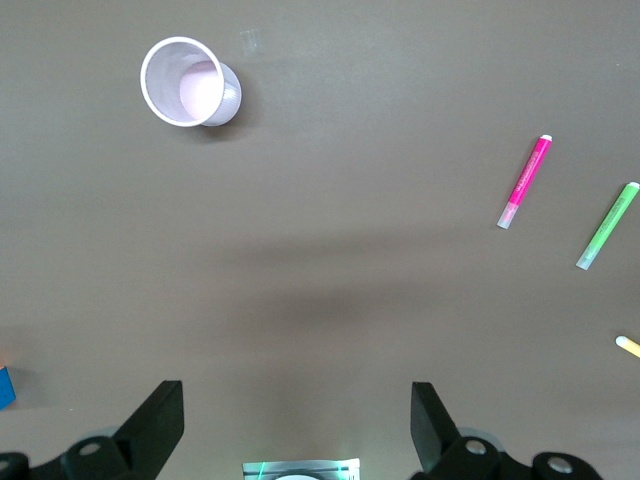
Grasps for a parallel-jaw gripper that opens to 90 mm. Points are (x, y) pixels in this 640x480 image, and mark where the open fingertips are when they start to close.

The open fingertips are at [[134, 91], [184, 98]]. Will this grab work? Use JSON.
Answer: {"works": true}

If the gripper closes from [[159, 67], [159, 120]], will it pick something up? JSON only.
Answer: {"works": false, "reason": "finger_hits_object"}

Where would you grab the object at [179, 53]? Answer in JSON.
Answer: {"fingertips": [[192, 135], [235, 67]]}

